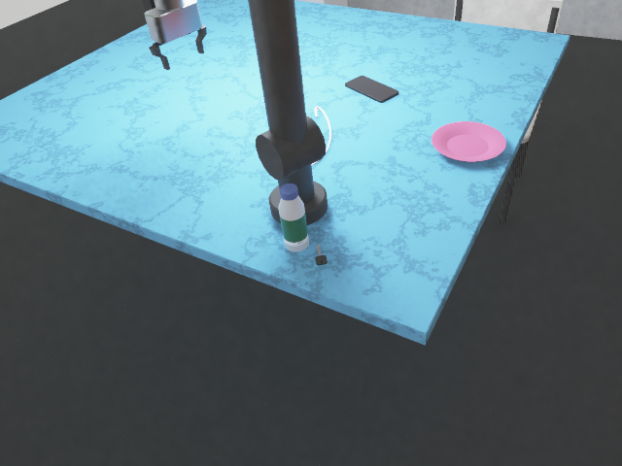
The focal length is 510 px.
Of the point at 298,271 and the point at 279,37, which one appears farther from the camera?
the point at 298,271

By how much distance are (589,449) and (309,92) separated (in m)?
1.350

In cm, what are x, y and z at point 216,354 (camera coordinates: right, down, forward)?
(-35.0, 45.1, 191.5)

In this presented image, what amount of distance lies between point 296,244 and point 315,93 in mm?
587

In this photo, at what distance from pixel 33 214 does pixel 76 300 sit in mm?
729

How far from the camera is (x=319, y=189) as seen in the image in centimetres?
98.9

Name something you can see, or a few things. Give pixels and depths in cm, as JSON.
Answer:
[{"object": "plate", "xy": [468, 141], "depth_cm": 111.8}, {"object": "bottle", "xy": [293, 218], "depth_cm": 86.6}, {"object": "phone", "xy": [371, 88], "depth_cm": 132.4}]

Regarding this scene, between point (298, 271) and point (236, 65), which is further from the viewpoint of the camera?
point (236, 65)

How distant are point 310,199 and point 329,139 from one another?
0.260 meters

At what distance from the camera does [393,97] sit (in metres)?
1.294

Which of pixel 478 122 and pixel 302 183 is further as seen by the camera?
pixel 478 122

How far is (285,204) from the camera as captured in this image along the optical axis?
85.5cm

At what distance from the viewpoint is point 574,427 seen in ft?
5.172

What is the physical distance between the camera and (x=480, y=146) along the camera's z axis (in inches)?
43.35

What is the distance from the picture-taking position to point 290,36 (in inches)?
29.48

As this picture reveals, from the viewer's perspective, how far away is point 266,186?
1069mm

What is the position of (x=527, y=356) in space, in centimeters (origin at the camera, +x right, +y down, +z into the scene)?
(76.4, 43.8, 177.6)

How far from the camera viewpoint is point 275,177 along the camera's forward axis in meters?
0.909
